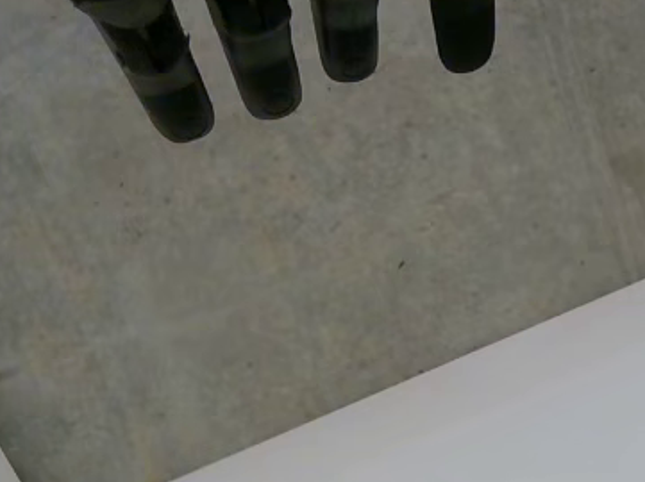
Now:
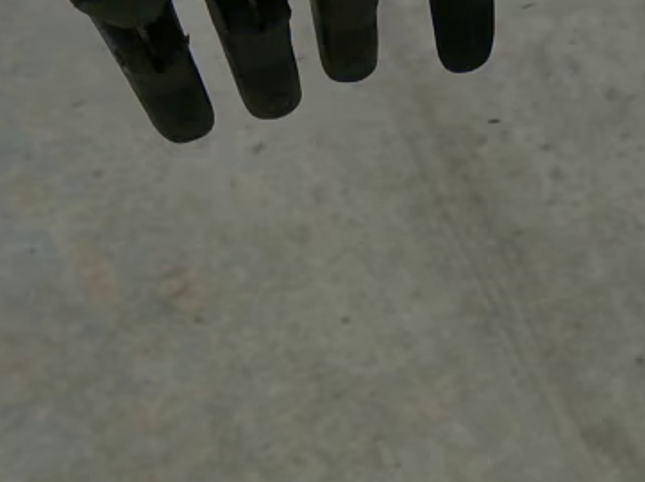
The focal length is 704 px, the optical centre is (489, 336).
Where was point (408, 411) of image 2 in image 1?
[441, 102]
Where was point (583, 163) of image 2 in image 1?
out of view
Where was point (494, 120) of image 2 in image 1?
out of view
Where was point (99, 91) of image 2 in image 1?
out of view
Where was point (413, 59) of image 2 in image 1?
out of view
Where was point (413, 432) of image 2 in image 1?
[444, 125]
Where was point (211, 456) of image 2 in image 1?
[238, 111]
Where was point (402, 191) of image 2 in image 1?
out of view
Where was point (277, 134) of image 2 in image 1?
out of view
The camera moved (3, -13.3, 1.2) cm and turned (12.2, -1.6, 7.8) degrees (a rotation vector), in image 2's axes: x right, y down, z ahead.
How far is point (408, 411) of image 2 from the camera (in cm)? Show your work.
Same point in image 1: (441, 102)
Lens distortion: small
Corrected for the turn = (441, 102) rotated by (-12.2, 1.6, -7.8) degrees = (442, 266)
Parallax in y = 266 - 411 = -145 px
Pixels from centre = 266 - 336 = -70 px
Depth = (focal length * move down - pixels from centre * move ahead) / parallax = (704 * (-13.3) - (-70) * 1.2) / (-145) = (-9363.2 - (-84)) / (-145) = -9279.2 / (-145) = 64.0 cm
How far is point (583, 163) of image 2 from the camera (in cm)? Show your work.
Same point in image 1: out of view, so can't triangulate
Depth by eye: about 69.3 cm
